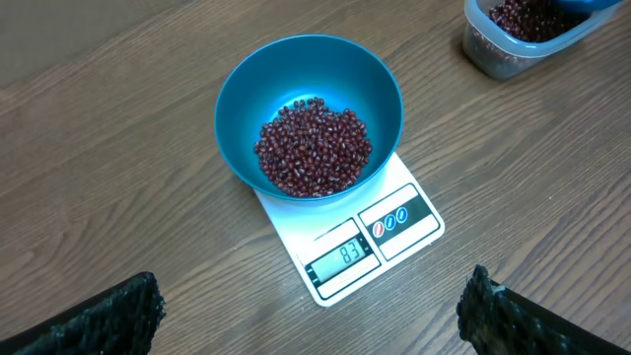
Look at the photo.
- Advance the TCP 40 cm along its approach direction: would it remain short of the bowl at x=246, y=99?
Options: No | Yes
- No
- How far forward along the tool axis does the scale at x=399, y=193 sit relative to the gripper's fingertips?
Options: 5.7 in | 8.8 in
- 8.8 in
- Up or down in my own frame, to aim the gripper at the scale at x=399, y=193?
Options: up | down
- down
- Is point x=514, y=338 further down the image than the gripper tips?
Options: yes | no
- yes
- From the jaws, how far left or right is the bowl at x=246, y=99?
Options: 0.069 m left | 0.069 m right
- 0.069 m left
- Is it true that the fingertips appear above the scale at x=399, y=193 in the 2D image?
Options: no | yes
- no
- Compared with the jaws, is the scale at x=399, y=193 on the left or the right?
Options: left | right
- right
